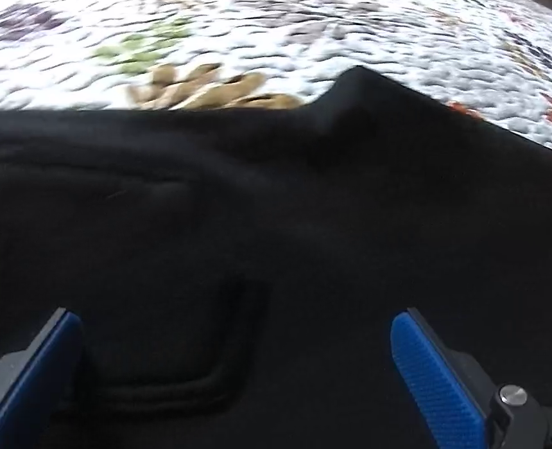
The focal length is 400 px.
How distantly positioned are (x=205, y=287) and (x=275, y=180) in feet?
0.216

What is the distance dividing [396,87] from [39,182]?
7.83 inches

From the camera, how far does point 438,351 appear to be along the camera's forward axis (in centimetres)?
9.4

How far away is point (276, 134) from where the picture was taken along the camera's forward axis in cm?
19.6

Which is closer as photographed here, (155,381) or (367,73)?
(155,381)

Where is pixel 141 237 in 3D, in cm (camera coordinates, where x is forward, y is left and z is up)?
(13.8, 4.9, -0.5)

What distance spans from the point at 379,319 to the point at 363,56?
9.26 inches

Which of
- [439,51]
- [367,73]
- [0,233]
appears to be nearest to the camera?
[0,233]

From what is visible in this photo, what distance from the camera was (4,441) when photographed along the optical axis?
0.058m

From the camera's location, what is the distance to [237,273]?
14.7 cm

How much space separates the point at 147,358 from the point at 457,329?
0.129 meters

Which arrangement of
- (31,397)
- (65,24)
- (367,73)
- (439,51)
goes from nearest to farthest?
(31,397) < (367,73) < (65,24) < (439,51)

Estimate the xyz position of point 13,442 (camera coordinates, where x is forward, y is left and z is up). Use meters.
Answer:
(0.062, 0.055, -0.049)

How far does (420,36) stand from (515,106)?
120mm

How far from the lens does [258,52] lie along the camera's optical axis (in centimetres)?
27.9

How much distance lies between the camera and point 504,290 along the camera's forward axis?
17.7cm

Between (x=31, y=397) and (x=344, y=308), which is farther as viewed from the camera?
(x=344, y=308)

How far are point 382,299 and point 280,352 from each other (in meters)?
0.051

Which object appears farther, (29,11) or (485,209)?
(29,11)

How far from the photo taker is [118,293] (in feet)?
0.410

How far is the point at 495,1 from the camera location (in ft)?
1.817

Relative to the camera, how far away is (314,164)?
0.642ft

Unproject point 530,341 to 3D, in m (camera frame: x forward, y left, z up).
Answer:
(0.162, -0.129, -0.059)
